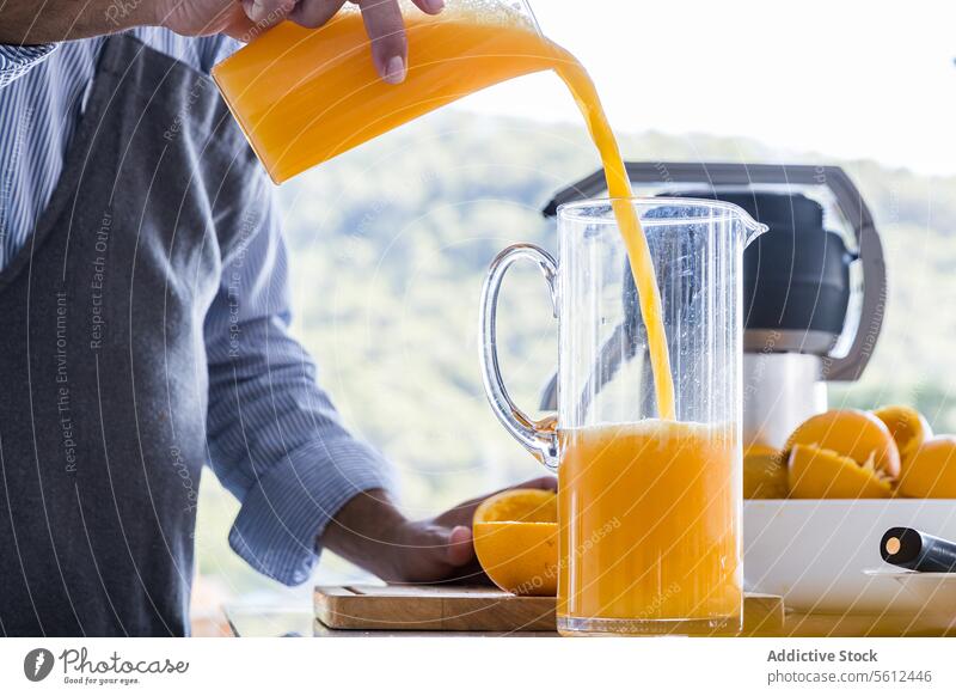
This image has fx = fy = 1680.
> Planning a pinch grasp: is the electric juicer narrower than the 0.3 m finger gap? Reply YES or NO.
YES.
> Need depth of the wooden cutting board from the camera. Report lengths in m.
1.071
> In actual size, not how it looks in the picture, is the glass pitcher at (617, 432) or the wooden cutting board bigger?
wooden cutting board
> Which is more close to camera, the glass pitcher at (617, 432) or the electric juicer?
glass pitcher
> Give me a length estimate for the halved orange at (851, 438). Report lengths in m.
0.066
